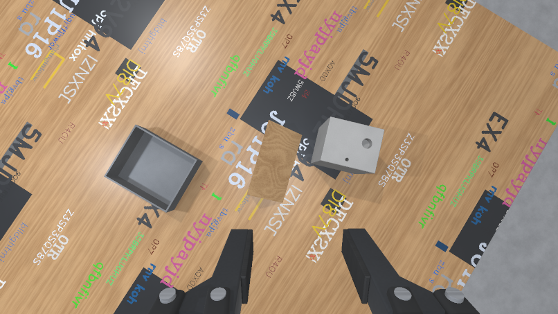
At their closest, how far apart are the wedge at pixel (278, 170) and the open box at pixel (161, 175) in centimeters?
7
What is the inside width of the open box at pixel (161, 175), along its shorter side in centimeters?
7
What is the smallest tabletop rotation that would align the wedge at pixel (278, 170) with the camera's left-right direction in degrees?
74
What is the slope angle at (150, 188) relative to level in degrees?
0
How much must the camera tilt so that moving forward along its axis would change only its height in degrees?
5
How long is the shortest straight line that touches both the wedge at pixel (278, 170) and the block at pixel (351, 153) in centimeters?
2
